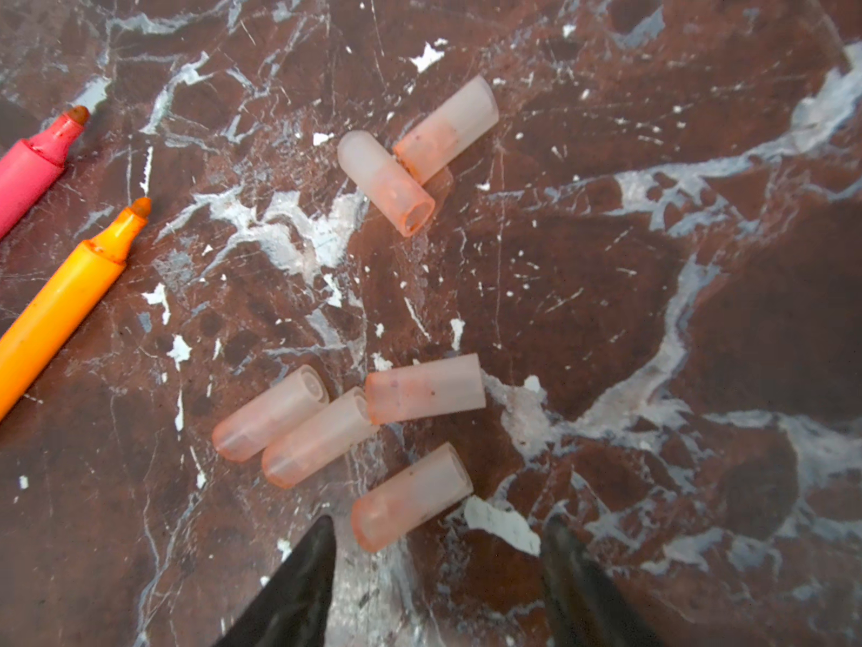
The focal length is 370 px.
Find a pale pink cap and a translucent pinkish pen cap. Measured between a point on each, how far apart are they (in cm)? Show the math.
Pale pink cap: pixel (369, 165), depth ~ 12.3 cm
Translucent pinkish pen cap: pixel (431, 486), depth ~ 10.9 cm
Gap in the image plane ~ 9.8 cm
Depth gap = 12.3 - 10.9 = 1.4 cm
Total distance = sqrt(gap in the image plane**2 + depth gap**2) = sqrt(9.8**2 + 1.4**2) = 9.9 cm
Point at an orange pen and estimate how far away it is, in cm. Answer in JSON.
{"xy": [81, 280], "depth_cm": 14.1}
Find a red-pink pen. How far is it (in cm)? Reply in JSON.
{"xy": [31, 165], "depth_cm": 15.4}
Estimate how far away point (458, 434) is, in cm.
12.0
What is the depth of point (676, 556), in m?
0.105
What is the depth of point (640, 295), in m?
0.116
